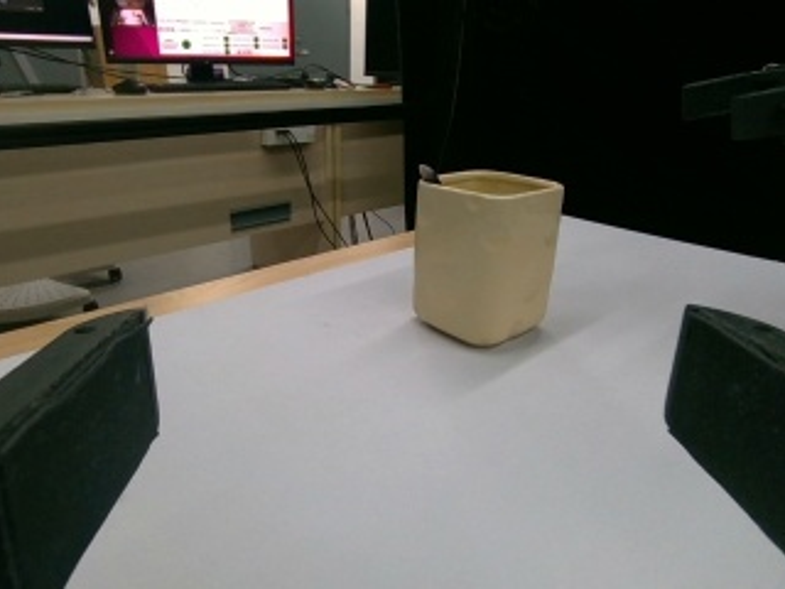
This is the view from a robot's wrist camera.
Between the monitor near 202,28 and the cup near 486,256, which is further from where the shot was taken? That's the monitor.
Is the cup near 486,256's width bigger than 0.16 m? no
